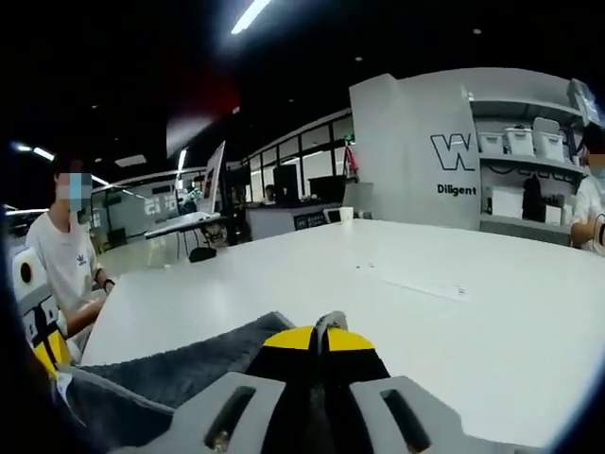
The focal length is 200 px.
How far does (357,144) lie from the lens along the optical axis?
8.663 ft

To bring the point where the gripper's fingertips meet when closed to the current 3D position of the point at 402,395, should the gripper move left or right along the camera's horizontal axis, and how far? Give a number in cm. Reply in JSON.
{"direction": "right", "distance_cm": 1.8}

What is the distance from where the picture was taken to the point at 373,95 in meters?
2.234

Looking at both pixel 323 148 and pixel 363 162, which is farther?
pixel 323 148

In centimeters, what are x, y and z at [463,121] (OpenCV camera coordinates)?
(184.1, -141.3, 160.8)

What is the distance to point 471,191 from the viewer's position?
180.0 centimetres

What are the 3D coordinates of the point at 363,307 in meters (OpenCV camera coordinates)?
(0.077, 0.108, 0.285)

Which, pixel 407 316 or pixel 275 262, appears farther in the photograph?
pixel 275 262

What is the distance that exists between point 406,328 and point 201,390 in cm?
25.0

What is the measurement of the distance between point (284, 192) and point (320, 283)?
2.652 metres

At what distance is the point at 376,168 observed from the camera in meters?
2.543

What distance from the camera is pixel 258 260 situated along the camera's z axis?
541 mm

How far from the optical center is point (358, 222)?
1.057m

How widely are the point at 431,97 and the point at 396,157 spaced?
1.047 metres

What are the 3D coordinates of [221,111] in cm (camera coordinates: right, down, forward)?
(-28.0, -38.7, 47.8)

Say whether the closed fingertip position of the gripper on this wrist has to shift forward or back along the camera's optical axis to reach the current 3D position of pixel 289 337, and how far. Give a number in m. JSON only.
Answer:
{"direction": "back", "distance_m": 0.035}

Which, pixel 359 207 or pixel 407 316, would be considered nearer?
pixel 407 316

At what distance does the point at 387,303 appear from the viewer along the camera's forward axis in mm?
288

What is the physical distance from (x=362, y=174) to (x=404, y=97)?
1.343 metres

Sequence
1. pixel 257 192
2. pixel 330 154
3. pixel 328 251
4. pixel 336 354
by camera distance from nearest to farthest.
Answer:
1. pixel 336 354
2. pixel 328 251
3. pixel 330 154
4. pixel 257 192

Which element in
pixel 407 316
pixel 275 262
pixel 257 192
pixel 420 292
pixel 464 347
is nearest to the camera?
pixel 464 347

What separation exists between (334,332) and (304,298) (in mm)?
236

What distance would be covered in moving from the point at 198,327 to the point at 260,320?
102mm

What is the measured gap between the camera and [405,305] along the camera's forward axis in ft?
0.897

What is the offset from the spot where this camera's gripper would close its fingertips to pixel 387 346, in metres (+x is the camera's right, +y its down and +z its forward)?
(0.075, 0.072, 0.068)

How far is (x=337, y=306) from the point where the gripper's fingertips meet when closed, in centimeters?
17.9

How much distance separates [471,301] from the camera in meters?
0.238
